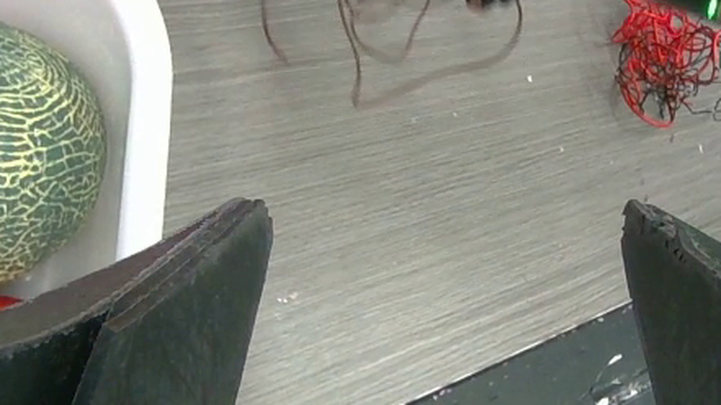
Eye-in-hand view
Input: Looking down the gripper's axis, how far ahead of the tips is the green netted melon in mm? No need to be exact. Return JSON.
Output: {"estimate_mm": 78}
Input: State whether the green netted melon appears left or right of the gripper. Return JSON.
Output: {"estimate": "left"}
